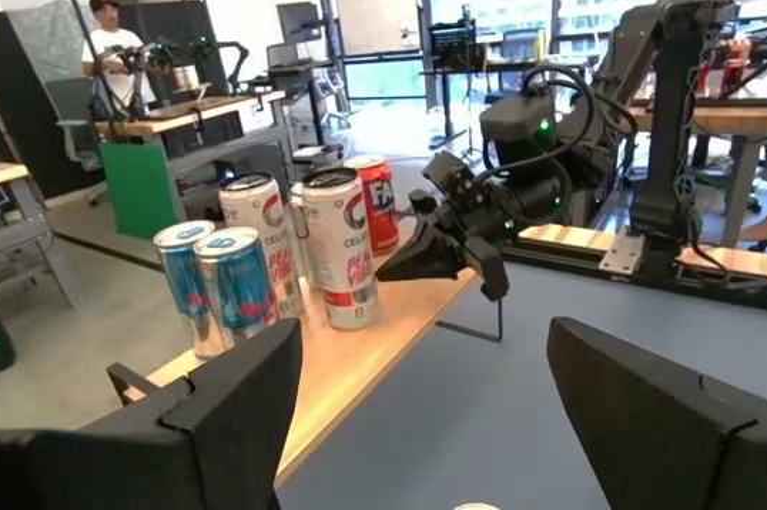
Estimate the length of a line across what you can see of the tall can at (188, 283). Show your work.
Real size ≈ 12.1 cm
Edge pixels: (182, 222), (195, 355)
Apparent size = √((195 − 182)² + (355 − 222)²) = 134 px
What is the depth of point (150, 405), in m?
0.065
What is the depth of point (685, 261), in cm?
71.1
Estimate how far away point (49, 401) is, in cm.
156.5
